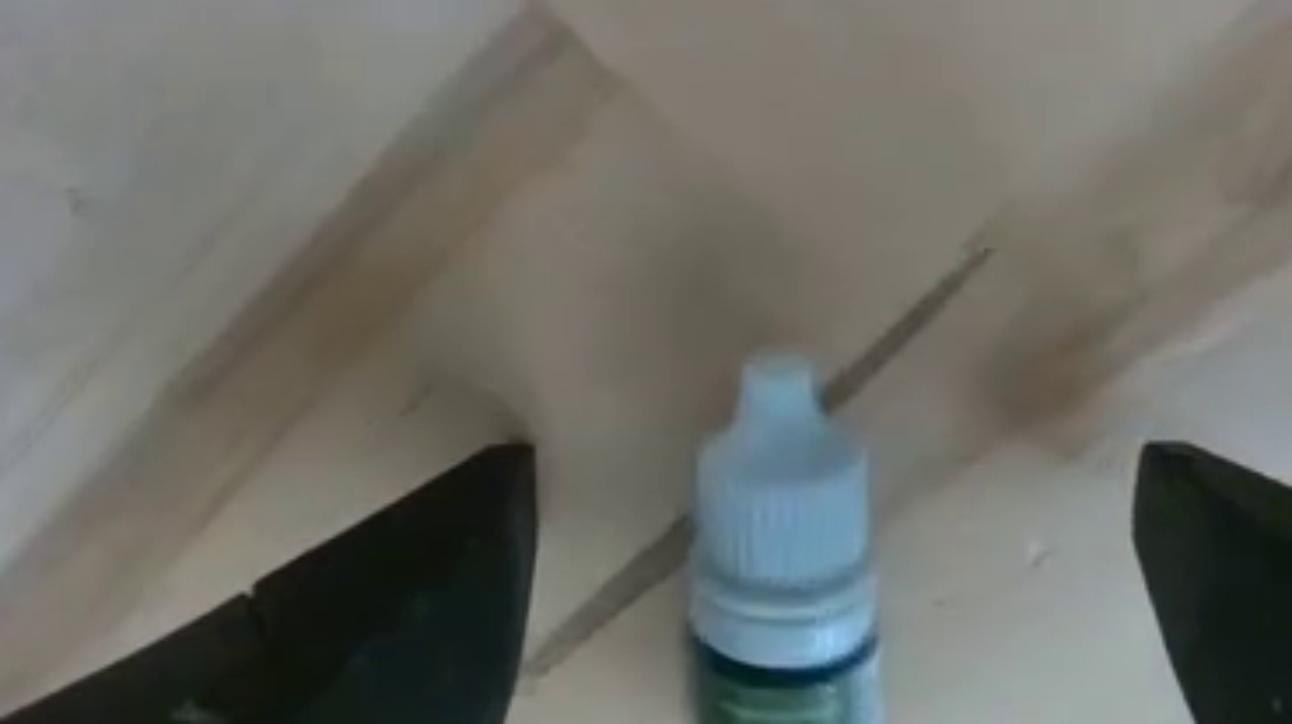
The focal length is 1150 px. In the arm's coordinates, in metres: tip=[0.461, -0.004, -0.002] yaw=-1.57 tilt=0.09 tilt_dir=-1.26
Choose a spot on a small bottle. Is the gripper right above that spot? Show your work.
Small bottle: at (786, 697)
Spot straight below the gripper: (864, 508)
Offset right in the image ≈ -0.008 m
Offset up in the image ≈ -0.014 m
Image right, in the arm's axes = (cos(yaw), sin(yaw)) = (cos(-1.57), sin(-1.57)) = (0.001, -1.000)
Image up, in the arm's axes = (-sin(yaw), cos(yaw)) = (1.000, 0.001)
Move = offset right × image right + offset up × image up = -0.008 × (0.001, -1.000) + (-0.014) × (1.000, 0.001) = (-0.014, 0.008) m
Goal = tip + move = (0.461, -0.004) + (-0.014, 0.008) = (0.447, 0.004) m
Distance to move = √((-0.014)² + 0.008²) = 0.016 m
Lined up (within 0.02 m)? 0.016 < 0.02, so yes
